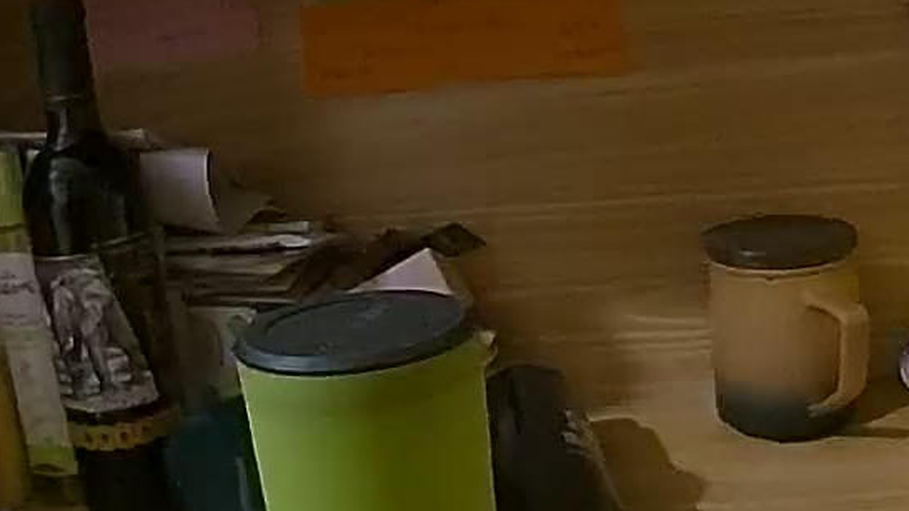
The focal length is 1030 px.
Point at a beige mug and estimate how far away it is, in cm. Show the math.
Position in the image: (786, 320)
Edges: (779, 215), (797, 439)
Size in pixels = sqrt((797 - 779)**2 + (439 - 215)**2) = 225 px
Actual size ~ 13.0 cm
Depth = focal length * actual size / size in pixels = 1030 * 13.0 / 225 = 59.5 cm
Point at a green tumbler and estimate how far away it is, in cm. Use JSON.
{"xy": [362, 388], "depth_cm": 24.4}
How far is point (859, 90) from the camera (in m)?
0.598
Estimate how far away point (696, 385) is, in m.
0.652
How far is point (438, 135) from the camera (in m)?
0.662
